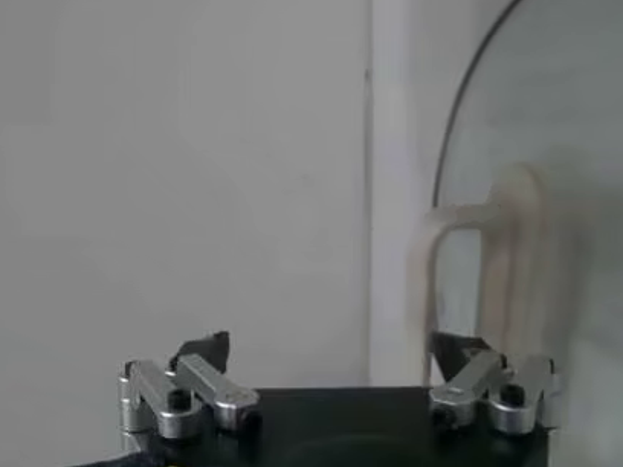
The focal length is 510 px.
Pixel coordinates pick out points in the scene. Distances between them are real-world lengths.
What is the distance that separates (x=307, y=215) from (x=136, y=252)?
7.31 inches

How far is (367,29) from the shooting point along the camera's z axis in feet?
1.68

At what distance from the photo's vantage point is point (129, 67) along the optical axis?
1.615 feet

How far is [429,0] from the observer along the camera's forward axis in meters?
0.35

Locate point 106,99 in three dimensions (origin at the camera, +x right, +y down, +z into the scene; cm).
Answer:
(-20.5, -13.3, 49.5)

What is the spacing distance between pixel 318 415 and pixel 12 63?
482mm

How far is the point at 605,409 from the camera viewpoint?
7.76 inches

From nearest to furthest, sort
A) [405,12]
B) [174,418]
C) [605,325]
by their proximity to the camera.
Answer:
1. [174,418]
2. [605,325]
3. [405,12]

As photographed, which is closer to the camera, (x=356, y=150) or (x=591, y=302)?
(x=591, y=302)

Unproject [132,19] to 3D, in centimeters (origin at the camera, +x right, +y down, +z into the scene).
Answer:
(-17.6, -21.0, 48.4)

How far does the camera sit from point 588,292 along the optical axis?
203 mm

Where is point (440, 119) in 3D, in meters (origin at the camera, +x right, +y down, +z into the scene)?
(0.088, -0.078, 0.345)

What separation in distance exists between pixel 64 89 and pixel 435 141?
1.197ft

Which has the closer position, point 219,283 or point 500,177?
point 500,177

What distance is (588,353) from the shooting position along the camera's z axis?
205mm

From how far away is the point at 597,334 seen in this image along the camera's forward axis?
0.20 meters

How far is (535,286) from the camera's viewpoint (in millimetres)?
246

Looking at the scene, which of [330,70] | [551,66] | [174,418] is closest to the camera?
[174,418]

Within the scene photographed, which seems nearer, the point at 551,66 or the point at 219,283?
the point at 551,66

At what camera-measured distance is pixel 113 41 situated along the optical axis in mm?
486

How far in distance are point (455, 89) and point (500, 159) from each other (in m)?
0.07

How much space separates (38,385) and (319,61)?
1.510 ft

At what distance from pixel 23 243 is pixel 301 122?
12.35 inches
